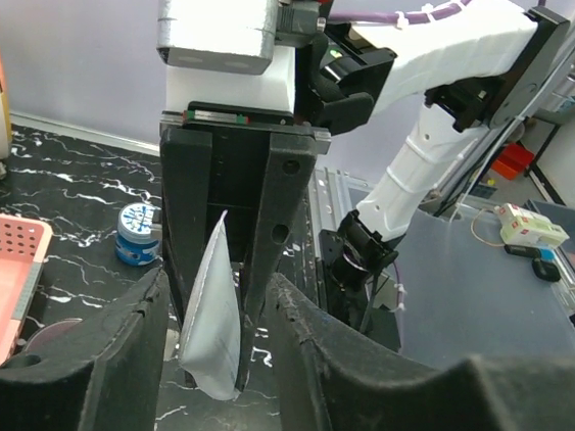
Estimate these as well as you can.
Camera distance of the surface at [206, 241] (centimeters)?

21cm

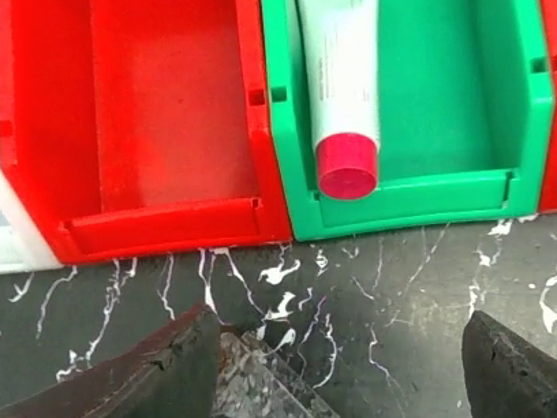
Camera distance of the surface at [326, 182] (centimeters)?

26cm

